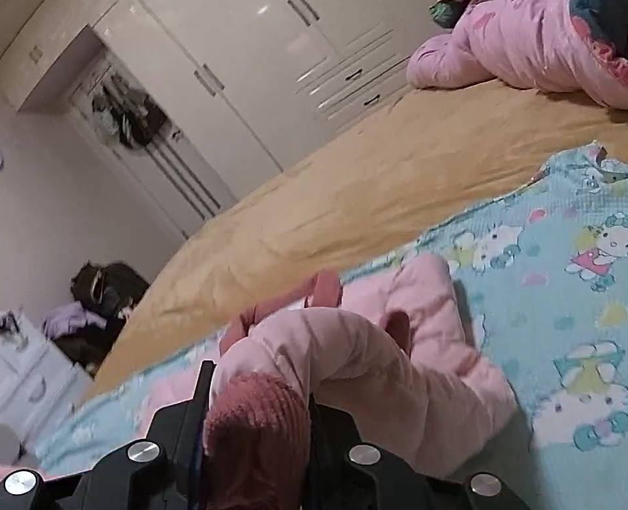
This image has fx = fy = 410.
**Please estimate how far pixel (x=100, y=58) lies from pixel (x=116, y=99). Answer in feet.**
About 1.4ft

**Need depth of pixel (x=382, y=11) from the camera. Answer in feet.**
About 7.6ft

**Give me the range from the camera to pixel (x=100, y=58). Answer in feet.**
About 9.3ft

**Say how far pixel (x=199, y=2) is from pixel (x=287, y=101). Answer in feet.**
About 3.1ft

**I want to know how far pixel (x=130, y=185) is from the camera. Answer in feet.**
About 11.5ft

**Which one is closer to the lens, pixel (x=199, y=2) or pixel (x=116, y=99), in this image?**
Pixel (x=199, y=2)

